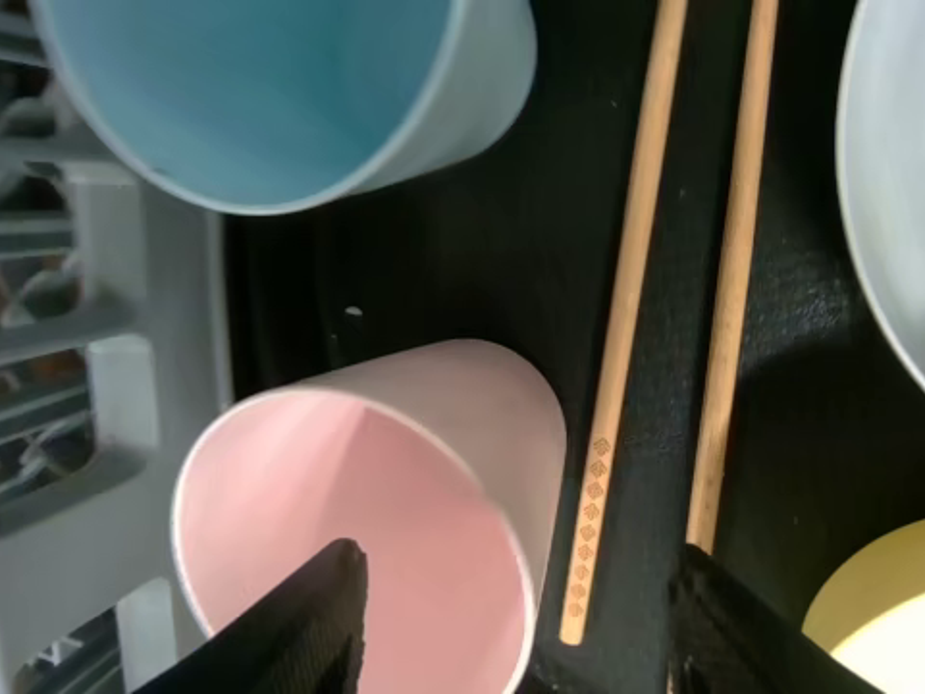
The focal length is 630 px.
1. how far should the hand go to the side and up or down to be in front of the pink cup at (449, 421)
Left 1.1 cm / up 1.2 cm
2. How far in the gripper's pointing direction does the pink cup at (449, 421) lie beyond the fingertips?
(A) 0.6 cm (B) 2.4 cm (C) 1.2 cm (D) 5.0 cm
B
